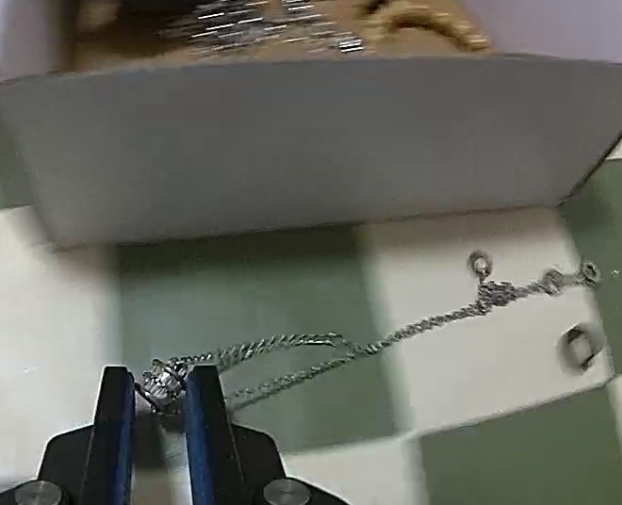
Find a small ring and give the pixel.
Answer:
[579,346]

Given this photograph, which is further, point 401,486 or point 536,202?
point 536,202

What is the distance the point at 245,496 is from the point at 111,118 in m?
0.075

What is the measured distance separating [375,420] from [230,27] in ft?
0.456

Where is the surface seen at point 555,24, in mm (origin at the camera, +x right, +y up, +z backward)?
(88, 74, -175)

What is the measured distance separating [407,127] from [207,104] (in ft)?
0.159

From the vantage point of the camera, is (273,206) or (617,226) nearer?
(273,206)

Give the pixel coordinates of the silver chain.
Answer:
(350, 346)

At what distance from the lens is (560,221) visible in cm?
18.8

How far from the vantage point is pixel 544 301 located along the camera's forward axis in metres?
0.173

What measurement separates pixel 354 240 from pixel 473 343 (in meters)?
0.046

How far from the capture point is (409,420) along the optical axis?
0.487ft

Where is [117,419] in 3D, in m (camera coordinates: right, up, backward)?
(-0.031, -0.028, -0.090)

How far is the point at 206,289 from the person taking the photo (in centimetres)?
15.4

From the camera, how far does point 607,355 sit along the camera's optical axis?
0.553 feet

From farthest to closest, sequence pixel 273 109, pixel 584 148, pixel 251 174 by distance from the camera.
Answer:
pixel 584 148
pixel 251 174
pixel 273 109

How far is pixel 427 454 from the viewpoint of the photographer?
5.72 inches

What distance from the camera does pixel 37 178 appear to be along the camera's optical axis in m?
0.118

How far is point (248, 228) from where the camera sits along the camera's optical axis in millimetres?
160
